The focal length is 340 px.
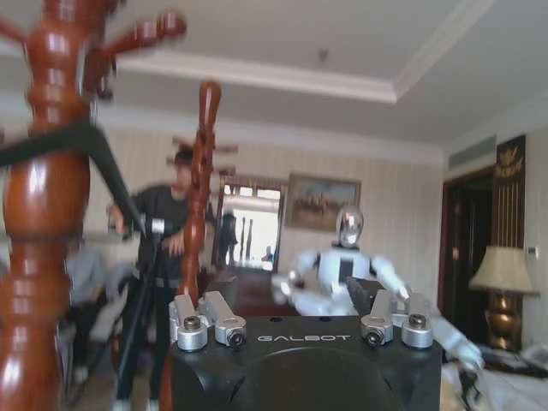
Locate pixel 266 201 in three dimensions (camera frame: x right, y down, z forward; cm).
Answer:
(-10.4, -9.3, 368.6)

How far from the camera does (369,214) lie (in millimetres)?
3825

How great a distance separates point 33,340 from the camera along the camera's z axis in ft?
1.17

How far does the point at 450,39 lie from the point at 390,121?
4.172ft

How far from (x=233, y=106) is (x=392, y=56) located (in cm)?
156.7

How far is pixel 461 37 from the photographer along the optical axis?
2.00m

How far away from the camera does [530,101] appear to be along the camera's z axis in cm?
267.2

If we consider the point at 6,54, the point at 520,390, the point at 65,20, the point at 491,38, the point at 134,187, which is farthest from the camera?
the point at 134,187

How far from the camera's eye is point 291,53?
8.453ft

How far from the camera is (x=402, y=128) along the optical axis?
3.48m

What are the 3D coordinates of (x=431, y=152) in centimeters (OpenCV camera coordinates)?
(180.5, -67.0, 392.2)

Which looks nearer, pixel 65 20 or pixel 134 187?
pixel 65 20

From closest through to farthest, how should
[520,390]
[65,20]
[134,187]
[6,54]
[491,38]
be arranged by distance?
[65,20], [520,390], [491,38], [6,54], [134,187]

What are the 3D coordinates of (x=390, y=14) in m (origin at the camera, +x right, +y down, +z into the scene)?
(0.698, -1.201, 2.057)

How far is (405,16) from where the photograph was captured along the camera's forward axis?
6.733 ft

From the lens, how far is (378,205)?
3816 mm

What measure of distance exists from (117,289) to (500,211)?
3.50 metres

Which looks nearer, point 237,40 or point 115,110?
point 237,40

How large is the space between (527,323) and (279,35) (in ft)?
9.13

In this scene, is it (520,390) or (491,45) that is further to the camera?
(491,45)

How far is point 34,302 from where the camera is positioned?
13.96 inches

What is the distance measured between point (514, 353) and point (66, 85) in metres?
2.90

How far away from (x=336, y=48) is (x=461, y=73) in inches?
35.71
